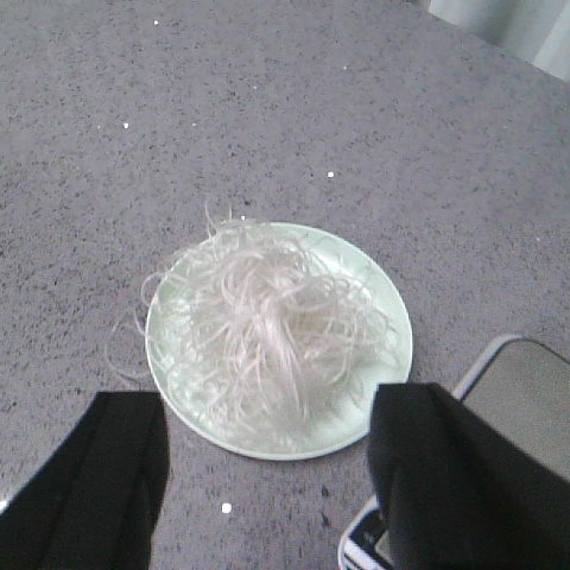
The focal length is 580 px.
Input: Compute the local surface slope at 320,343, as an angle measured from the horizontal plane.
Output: About 39°.
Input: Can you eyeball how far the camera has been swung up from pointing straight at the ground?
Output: About 32°.
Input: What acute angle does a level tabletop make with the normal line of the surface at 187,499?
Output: About 90°.
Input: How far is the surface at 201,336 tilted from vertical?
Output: About 20°.
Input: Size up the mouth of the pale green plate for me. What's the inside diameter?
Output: About 17.2 cm.
